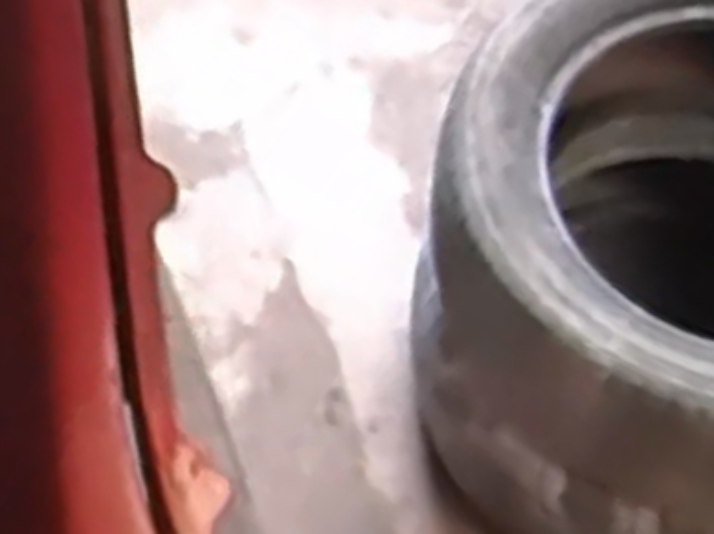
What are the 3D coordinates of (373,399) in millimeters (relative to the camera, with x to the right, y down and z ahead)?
(17, 137, 1424)

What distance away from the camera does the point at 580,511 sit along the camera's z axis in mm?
1187

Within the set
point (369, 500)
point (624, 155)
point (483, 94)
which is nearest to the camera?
point (483, 94)

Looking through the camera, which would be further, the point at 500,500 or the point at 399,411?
the point at 399,411

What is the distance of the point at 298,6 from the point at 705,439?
3.034ft

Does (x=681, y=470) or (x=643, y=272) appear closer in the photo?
(x=681, y=470)

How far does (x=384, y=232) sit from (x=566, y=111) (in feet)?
0.795

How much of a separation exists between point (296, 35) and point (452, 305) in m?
0.642

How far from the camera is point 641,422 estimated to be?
1.070 metres

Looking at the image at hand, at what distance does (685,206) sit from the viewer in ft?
4.827

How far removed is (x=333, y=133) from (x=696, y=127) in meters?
0.426

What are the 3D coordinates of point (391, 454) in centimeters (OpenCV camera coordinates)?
(3.5, 18.9, 138.5)

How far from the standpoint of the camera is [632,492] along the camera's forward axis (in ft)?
3.790

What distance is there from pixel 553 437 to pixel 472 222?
192mm

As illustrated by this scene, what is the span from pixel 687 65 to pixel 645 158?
117 millimetres

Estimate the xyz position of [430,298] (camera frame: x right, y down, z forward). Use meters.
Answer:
(0.068, 0.029, 1.276)

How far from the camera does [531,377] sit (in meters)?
1.115

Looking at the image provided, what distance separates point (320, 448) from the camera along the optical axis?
1388 millimetres

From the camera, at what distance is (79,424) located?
1.402 feet

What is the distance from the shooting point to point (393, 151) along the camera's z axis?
160.2cm

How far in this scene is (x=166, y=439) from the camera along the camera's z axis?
0.426 m

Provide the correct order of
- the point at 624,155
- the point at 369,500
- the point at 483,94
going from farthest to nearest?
the point at 624,155 > the point at 369,500 > the point at 483,94
